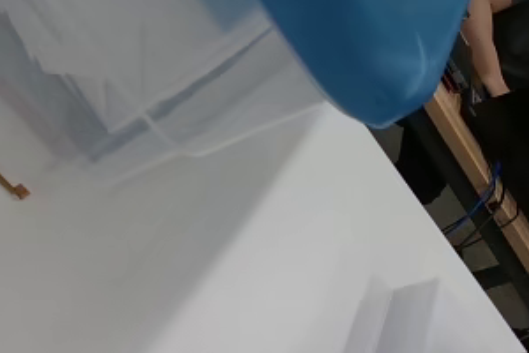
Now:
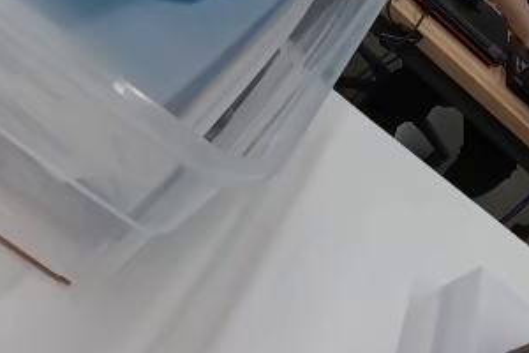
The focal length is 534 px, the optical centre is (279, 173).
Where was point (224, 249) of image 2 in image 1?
[199, 202]
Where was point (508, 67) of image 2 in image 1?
[464, 95]
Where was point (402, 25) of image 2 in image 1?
hidden
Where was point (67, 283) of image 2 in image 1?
[22, 195]
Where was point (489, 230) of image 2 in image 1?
[439, 244]
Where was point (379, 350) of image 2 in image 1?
[331, 342]
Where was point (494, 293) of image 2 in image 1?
[449, 306]
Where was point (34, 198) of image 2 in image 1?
[0, 89]
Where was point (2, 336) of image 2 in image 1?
out of view
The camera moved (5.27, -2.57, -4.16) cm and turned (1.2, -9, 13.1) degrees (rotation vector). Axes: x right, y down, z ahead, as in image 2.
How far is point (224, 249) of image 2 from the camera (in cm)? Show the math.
Match in image 1: (199, 202)
Lens distortion: small
Without the rotation = (199, 202) rotated by (-1.2, 9, -13.1) degrees = (293, 221)
Disparity in x = 293 - 224 = 69 px
Pixels from centre = 293 - 279 = 14 px
Depth = (focal length * move right - pixels from centre * move ahead) / disparity = (534 * 5.27 - 14 * (-4.16)) / 69 = (2814.18 - (-58.24)) / 69 = 2872.42 / 69 = 41.6 cm
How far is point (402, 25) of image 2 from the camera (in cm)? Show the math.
Match in image 1: hidden, so can't triangulate
Estimated depth ≈ 104.0 cm
